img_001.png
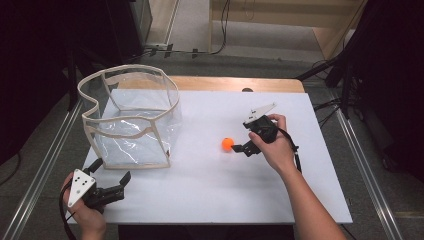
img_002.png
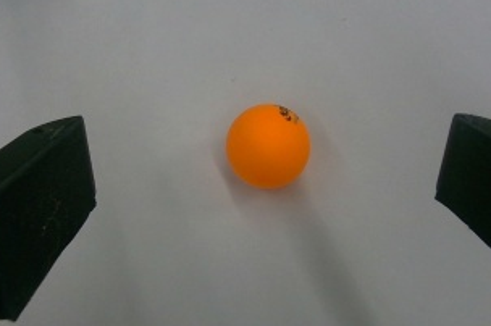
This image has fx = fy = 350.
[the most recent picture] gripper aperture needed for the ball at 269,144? 3.9 centimetres
